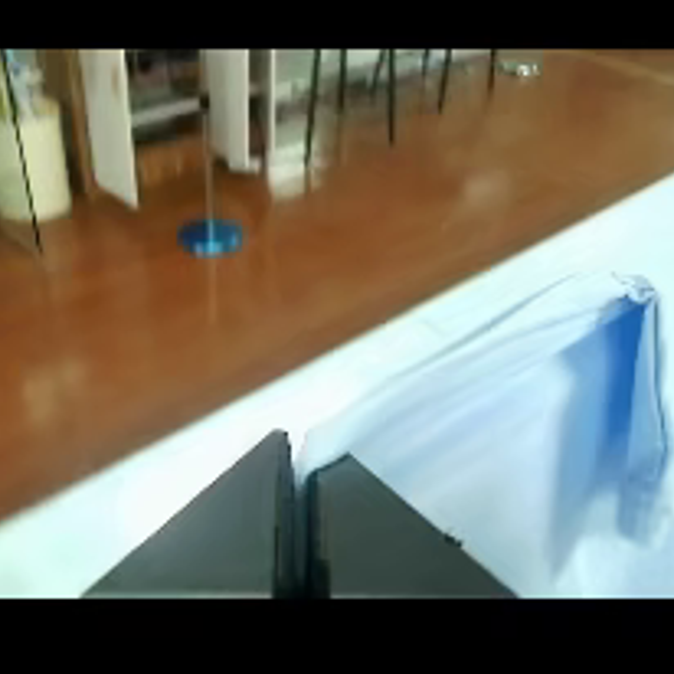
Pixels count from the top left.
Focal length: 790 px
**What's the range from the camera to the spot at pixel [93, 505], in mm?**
879 mm, roughly.

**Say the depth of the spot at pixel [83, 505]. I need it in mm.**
The camera is 879 mm from the spot at pixel [83, 505].

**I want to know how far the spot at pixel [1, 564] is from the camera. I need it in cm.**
Close to 80.2 cm.

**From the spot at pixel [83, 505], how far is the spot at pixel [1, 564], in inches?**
Somewhere around 4.2 in.

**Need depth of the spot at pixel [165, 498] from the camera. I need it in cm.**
The depth is 90.8 cm.

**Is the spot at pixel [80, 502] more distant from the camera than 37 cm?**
yes

